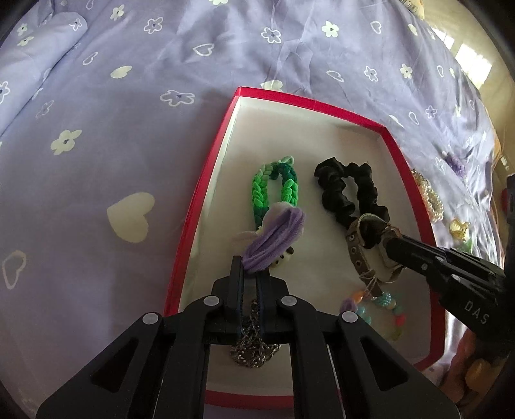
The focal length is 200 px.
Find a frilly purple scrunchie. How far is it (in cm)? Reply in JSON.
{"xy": [285, 228], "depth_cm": 11.0}
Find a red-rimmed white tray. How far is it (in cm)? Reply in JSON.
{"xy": [265, 125], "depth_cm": 20.6}
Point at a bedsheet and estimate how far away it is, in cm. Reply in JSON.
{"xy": [109, 143], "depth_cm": 15.0}
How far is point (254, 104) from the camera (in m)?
0.220
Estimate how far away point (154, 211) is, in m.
0.128
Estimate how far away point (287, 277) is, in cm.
12.7
